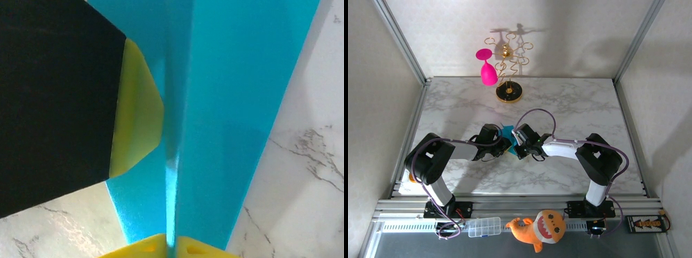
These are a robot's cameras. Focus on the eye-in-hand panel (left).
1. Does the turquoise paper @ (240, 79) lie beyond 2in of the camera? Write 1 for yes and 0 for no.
1
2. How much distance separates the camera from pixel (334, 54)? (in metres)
0.106m
